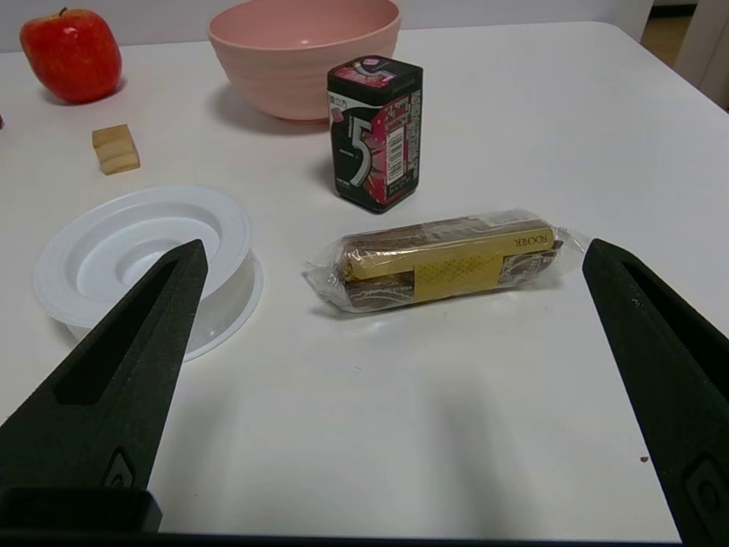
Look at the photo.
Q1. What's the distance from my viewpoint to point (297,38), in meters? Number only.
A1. 0.442

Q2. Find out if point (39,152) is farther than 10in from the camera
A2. Yes

